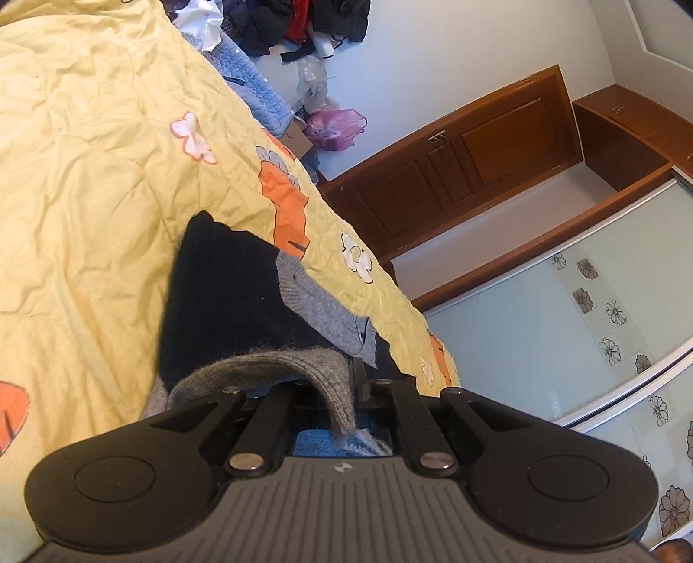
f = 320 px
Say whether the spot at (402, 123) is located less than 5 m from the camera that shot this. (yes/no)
yes
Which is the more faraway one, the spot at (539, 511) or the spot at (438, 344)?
spot at (438, 344)
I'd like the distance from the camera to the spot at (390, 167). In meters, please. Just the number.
2.20
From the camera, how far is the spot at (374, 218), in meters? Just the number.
2.50
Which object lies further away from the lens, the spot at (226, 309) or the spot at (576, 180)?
spot at (576, 180)
